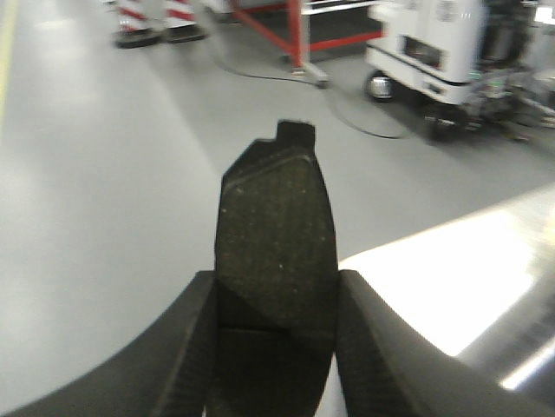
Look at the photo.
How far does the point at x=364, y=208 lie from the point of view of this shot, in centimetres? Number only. 179
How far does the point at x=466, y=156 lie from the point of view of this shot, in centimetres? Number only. 207
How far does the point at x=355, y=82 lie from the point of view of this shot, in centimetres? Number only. 279
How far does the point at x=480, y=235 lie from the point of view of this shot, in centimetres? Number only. 50
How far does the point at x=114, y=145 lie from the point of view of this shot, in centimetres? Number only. 224
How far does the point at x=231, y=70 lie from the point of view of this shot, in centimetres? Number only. 304
